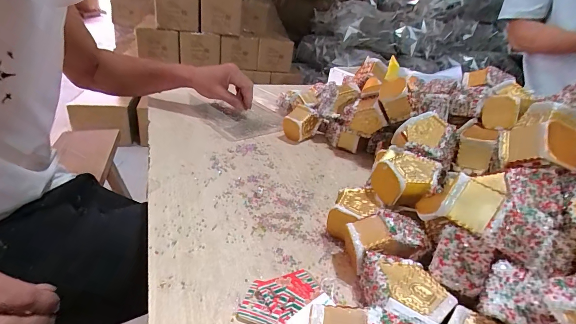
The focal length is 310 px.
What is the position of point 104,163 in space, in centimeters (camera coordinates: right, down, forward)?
(-58.9, 0.4, 101.0)

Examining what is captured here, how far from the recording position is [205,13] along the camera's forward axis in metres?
2.404

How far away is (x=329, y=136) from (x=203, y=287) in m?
0.405

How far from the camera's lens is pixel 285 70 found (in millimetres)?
2333

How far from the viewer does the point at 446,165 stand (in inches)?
16.30

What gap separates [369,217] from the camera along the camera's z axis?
0.345 m

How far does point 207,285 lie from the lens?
30.7 cm

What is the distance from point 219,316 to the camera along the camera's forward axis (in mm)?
280

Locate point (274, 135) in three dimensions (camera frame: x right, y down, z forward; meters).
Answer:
(-0.028, -0.054, 0.643)

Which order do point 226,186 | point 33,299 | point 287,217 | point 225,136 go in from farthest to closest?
point 225,136 > point 226,186 > point 287,217 > point 33,299

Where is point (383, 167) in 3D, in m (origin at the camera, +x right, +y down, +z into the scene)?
(0.116, 0.007, 0.384)

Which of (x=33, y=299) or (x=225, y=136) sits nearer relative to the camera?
(x=33, y=299)

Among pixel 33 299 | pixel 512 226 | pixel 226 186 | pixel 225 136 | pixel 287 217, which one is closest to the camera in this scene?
pixel 512 226

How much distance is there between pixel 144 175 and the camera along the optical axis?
1814 millimetres

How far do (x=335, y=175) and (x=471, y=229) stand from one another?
0.266m

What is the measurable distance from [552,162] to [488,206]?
118mm

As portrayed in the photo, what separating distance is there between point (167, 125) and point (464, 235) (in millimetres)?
553

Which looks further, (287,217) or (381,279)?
(287,217)

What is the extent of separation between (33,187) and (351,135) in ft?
1.652

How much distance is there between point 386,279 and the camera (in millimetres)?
281

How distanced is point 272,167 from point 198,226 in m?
0.184

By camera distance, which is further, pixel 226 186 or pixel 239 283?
pixel 226 186

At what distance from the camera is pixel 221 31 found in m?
2.303
